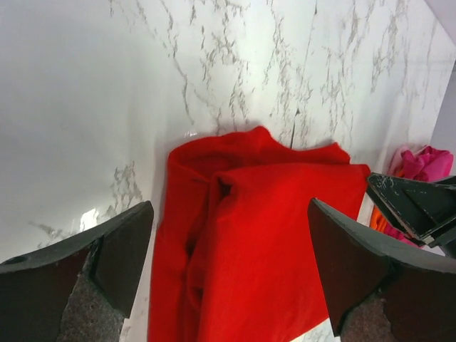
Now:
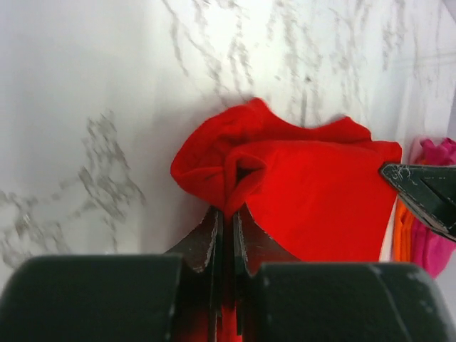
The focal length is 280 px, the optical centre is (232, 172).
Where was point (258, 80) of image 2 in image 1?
[252, 120]
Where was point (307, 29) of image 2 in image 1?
[300, 69]
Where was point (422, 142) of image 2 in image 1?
[402, 153]
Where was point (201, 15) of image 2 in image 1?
[207, 73]
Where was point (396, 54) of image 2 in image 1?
[385, 76]
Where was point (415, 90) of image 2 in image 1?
[401, 105]
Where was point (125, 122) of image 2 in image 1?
[142, 168]
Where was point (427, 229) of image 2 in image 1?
[398, 231]
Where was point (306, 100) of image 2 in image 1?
[294, 130]
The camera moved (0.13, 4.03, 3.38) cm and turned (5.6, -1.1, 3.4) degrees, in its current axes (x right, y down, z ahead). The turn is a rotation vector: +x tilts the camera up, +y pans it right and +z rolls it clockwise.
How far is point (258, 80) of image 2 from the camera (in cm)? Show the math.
In image 1: (252, 120)
Lens distortion: small
With the camera's turn undone = (252, 120) rotated by (-5.6, 1.1, -3.4) degrees = (255, 147)
Disparity in y = 147 − 80 = 67 px
Pixels from centre = 147 − 172 = -25 px
Depth = (focal length × move down − pixels from centre × move ahead) ÷ disparity = (280 × 4.03 − (-25) × 3.38) ÷ 67 = (1128.4 − (-84.5)) ÷ 67 = 1212.9 ÷ 67 = 18.1 cm
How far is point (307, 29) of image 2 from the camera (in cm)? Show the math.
In image 1: (300, 69)
Lens distortion: small
With the camera's turn undone = (300, 69) rotated by (-5.6, 1.1, -3.4) degrees = (298, 95)
Disparity in y = 95 − 29 = 66 px
Pixels from centre = 95 − 172 = -77 px
Depth = (focal length × move down − pixels from centre × move ahead) ÷ disparity = (280 × 4.03 − (-77) × 3.38) ÷ 66 = (1128.4 − (-260.26)) ÷ 66 = 1388.66 ÷ 66 = 21.0 cm
